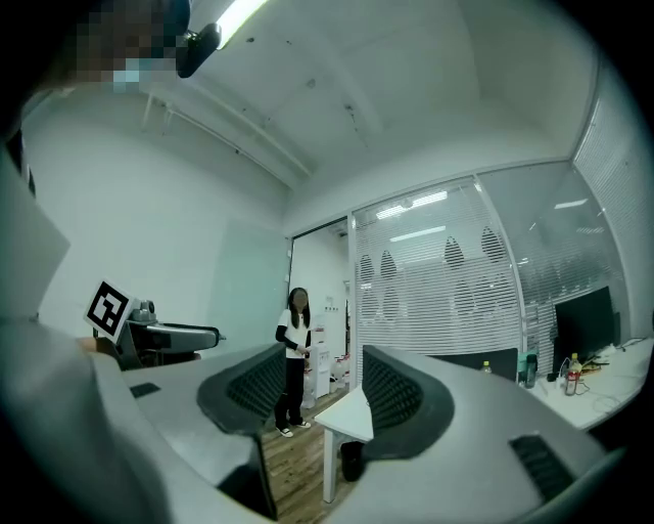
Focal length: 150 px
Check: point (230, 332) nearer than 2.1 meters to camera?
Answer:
yes
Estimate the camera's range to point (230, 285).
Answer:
1.41 meters
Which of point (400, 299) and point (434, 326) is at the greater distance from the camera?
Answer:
point (400, 299)
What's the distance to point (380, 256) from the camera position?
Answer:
1.31 meters
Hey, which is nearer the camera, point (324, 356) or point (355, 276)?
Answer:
point (355, 276)
